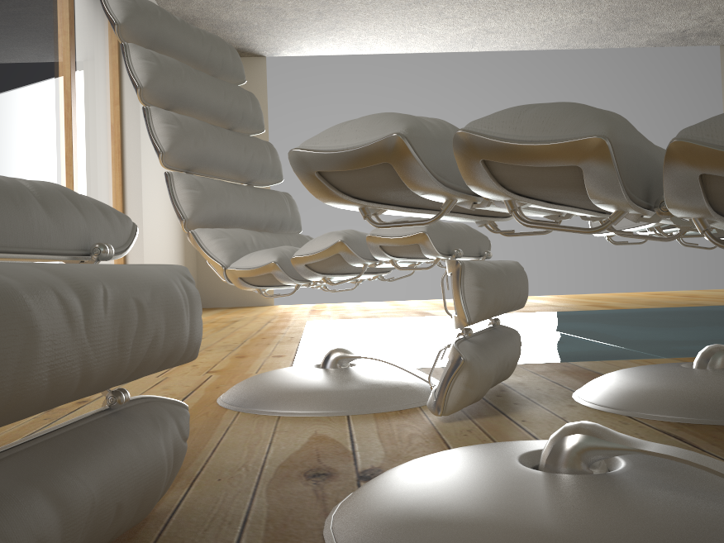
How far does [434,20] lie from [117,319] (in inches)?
241

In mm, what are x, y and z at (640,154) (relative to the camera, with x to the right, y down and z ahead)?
(230, -97, 609)

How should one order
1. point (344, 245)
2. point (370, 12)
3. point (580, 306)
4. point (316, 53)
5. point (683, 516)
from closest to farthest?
point (683, 516) → point (344, 245) → point (580, 306) → point (370, 12) → point (316, 53)

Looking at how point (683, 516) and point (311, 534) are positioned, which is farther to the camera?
point (311, 534)

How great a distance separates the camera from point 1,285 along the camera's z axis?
492mm

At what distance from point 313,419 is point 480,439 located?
360mm

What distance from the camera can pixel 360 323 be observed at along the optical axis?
4.13 m

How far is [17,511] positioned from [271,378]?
3.66 feet

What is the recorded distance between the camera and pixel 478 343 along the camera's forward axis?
4.92 feet

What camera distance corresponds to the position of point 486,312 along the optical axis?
4.50ft

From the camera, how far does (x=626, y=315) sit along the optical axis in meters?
4.08

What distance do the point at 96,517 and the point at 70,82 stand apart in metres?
3.81

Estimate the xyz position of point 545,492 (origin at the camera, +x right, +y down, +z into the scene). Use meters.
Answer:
(0.18, 0.22, 0.73)

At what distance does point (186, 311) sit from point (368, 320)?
3619 millimetres

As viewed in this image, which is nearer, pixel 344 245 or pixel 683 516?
pixel 683 516

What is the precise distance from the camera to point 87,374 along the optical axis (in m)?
0.60

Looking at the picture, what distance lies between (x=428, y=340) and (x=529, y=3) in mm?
4037

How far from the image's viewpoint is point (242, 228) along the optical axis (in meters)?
1.79

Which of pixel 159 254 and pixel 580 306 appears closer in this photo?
pixel 580 306

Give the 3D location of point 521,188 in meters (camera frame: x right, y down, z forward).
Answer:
(0.13, -0.07, 0.62)

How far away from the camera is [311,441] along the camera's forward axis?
1246mm

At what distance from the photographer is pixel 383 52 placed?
7.16 meters

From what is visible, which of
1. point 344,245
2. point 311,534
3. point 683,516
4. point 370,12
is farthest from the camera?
point 370,12
